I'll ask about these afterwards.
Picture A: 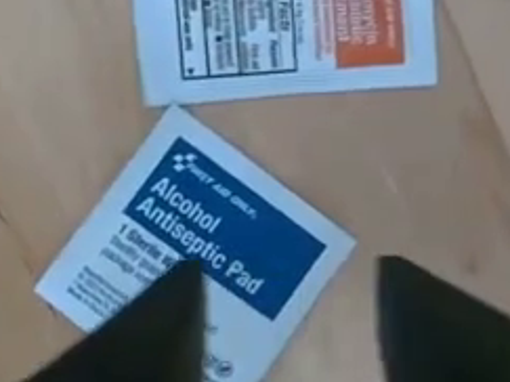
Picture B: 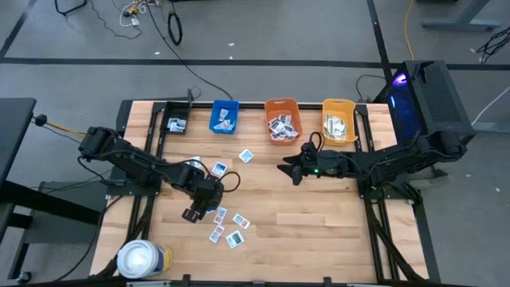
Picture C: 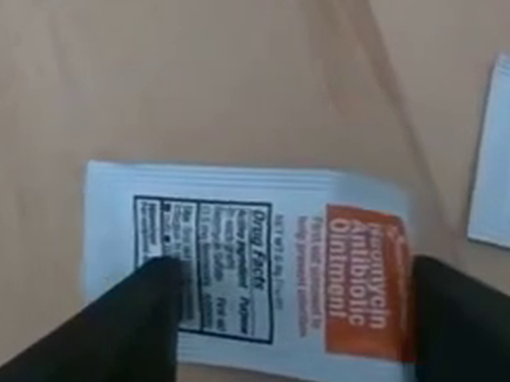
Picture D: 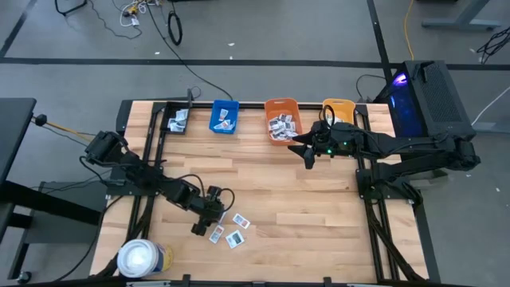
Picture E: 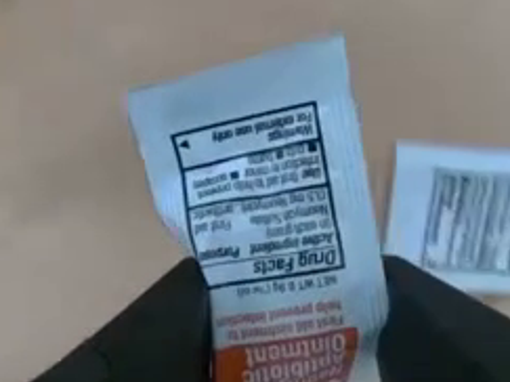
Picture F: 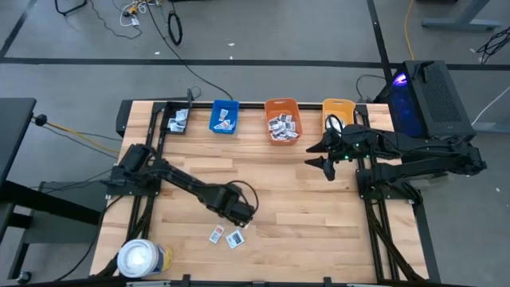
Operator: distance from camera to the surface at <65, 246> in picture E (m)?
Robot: 0.141 m
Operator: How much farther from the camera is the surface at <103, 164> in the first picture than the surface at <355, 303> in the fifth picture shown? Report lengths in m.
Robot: 0.042 m
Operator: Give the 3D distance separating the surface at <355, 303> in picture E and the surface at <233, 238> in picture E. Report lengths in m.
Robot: 0.020 m
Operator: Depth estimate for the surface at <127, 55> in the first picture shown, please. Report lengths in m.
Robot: 0.140 m
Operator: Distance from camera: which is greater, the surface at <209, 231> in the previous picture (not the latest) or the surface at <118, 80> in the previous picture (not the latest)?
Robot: the surface at <118, 80> in the previous picture (not the latest)
